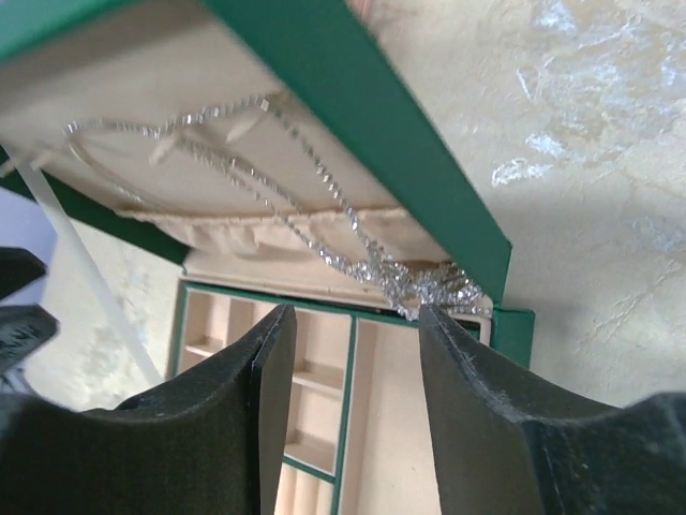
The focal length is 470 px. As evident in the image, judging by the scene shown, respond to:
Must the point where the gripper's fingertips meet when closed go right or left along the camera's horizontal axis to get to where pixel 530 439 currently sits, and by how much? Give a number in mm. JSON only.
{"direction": "right", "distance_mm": 17}

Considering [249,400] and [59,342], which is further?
[59,342]

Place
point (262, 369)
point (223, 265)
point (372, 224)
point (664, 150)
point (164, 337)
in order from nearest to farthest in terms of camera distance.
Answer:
point (262, 369), point (372, 224), point (664, 150), point (223, 265), point (164, 337)

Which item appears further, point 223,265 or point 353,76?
point 223,265

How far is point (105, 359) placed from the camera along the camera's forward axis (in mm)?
494

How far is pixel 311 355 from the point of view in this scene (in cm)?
27.3

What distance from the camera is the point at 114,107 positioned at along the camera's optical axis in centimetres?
16.0

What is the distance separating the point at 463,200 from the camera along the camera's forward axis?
159 mm

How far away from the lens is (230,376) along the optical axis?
87 mm

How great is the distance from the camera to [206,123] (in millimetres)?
155

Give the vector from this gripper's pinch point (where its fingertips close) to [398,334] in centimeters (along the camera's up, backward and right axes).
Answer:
(-2.2, -9.1, 2.4)

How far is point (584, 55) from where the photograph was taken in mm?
243

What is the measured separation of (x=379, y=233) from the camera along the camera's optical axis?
19.1 cm

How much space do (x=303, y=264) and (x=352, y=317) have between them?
4.4cm

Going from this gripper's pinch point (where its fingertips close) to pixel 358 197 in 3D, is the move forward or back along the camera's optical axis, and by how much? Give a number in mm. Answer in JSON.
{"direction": "forward", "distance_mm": 27}

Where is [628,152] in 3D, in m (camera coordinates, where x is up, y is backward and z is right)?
(0.052, -0.224, 0.141)

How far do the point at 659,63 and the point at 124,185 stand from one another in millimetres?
273

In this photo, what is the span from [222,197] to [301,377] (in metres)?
0.11

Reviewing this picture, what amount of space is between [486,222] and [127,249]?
1.383 feet

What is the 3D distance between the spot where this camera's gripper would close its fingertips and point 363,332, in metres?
0.09

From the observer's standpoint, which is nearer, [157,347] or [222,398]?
[222,398]

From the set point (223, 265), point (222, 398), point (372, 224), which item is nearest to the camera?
point (222, 398)

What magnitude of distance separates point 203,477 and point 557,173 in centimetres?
23.7

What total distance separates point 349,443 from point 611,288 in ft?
0.50

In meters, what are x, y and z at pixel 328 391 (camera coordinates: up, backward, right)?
(-0.073, -0.255, -0.008)

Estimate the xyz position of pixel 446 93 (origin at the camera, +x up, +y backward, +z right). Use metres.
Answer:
(0.102, -0.290, 0.065)

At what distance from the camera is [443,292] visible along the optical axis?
8.02 inches
